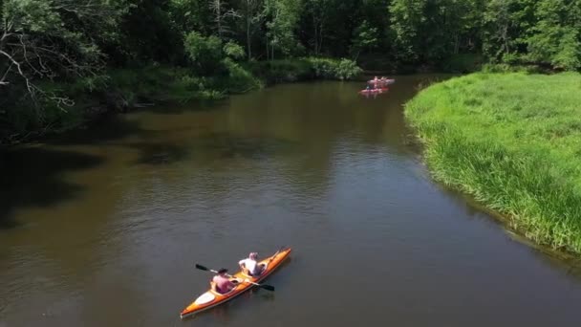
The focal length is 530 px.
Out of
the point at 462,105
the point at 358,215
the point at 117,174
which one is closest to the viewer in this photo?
the point at 358,215

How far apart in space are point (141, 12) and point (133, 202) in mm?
27845

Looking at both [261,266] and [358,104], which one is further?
[358,104]

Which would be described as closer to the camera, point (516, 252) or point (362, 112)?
point (516, 252)

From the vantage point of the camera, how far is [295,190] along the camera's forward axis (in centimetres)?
2183

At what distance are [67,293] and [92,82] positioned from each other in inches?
907

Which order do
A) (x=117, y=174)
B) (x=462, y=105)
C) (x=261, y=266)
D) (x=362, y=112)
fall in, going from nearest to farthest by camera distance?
(x=261, y=266) < (x=117, y=174) < (x=462, y=105) < (x=362, y=112)

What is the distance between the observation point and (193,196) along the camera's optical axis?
20984mm

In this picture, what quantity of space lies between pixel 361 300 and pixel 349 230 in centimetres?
450

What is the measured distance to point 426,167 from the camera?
2527cm

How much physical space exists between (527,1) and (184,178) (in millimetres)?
56104

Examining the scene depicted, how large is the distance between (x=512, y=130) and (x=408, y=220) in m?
10.3

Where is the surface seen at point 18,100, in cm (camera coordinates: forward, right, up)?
(2638, -1364, 314)

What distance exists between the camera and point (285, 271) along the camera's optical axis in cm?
1527

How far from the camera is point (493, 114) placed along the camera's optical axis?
2973 cm

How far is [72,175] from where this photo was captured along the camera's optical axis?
76.0ft

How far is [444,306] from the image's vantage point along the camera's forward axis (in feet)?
44.4

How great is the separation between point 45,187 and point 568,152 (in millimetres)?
21555

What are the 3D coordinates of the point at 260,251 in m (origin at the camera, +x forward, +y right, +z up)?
(16.48, -0.94, -2.77)

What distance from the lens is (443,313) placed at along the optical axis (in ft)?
43.4

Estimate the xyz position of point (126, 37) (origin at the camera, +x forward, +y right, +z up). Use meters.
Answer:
(43.16, -13.45, 10.31)

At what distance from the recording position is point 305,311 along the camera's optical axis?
13.2 metres
